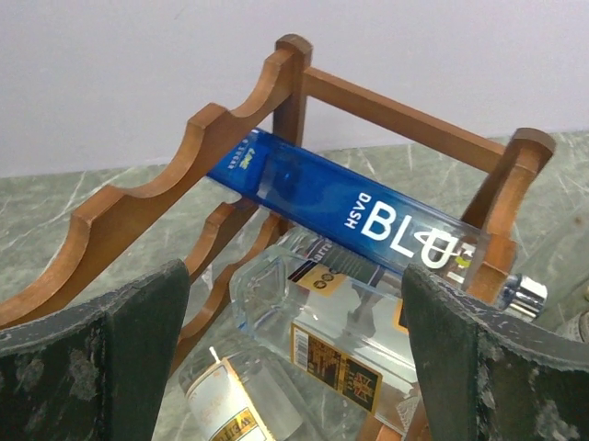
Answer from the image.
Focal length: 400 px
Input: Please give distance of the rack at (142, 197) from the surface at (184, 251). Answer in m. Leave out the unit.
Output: 0.279
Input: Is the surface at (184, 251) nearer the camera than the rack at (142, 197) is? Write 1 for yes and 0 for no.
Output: 0
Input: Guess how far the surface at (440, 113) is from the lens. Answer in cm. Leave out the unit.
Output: 64.6
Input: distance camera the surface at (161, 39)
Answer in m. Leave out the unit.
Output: 0.474
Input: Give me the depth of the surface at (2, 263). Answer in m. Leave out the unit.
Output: 0.487
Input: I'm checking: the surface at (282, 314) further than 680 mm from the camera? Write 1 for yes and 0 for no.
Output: 0
